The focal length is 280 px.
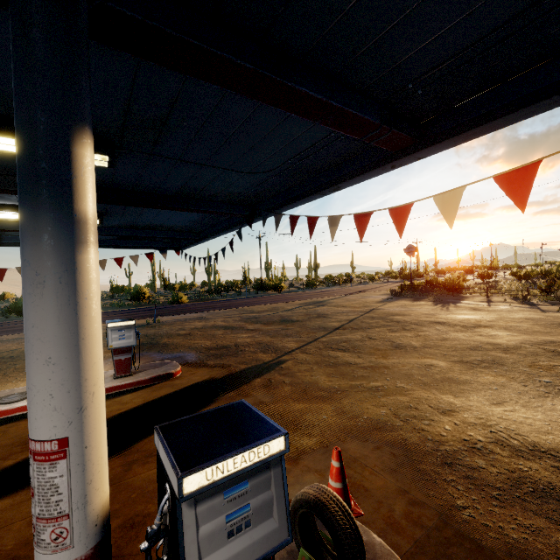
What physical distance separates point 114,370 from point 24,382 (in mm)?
2841

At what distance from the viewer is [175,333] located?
13.3 m

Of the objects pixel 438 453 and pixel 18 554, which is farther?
pixel 438 453

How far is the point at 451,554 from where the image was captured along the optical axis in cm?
269

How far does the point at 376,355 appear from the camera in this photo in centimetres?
919

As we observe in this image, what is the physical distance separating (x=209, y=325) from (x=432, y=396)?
1131 centimetres

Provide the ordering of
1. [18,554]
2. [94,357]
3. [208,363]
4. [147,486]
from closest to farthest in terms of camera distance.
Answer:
[94,357], [18,554], [147,486], [208,363]

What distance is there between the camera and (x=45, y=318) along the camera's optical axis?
114 cm

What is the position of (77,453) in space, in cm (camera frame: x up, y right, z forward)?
(-73, -86, 118)

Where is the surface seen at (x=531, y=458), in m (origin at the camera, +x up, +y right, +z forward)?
(-2.55, 3.60, 4.00)

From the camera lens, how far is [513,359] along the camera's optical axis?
8047mm

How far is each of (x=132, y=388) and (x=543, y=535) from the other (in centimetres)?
791

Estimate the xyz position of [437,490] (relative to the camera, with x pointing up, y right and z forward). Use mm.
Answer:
(-2673, 1995, 3557)

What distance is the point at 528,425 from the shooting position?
4.77 metres

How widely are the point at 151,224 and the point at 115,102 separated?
5.45 meters

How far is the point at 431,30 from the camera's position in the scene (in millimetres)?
1838

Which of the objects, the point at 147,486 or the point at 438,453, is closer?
the point at 147,486

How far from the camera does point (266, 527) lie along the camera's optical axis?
1725 mm

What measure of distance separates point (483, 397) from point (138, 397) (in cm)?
775

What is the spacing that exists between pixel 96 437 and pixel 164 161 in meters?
3.36

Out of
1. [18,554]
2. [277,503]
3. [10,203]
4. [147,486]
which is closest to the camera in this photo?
[277,503]

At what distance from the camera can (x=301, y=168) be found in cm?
407

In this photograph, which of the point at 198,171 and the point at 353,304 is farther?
the point at 353,304
